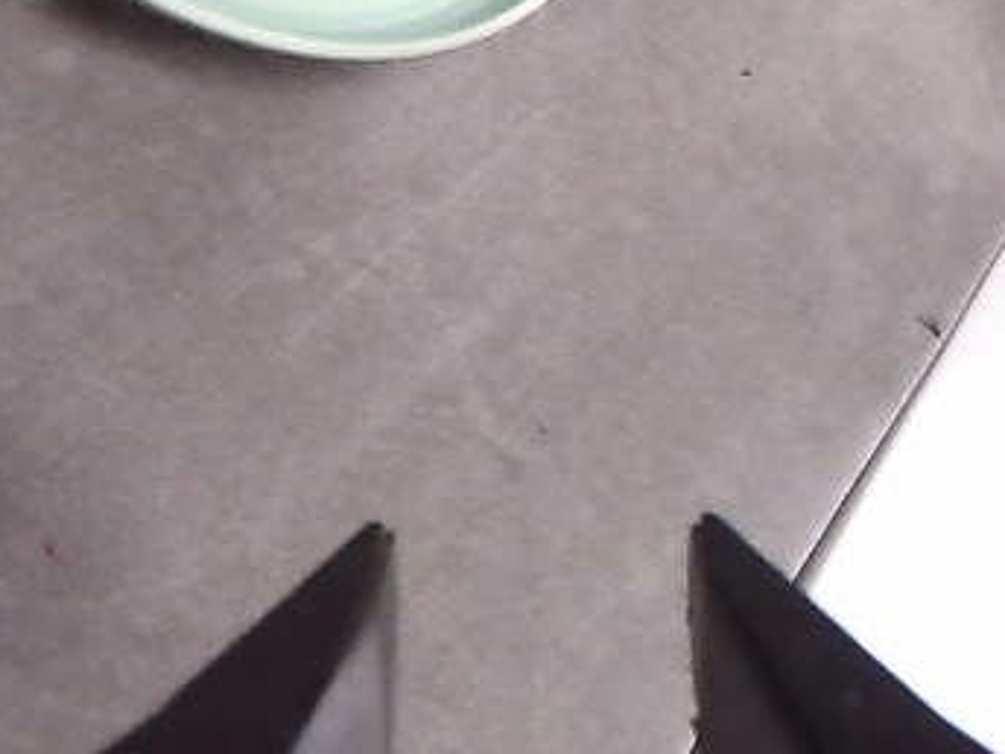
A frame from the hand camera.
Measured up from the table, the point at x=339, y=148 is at 0.0 cm.
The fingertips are 19.8 cm off the table.
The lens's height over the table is 30.9 cm.
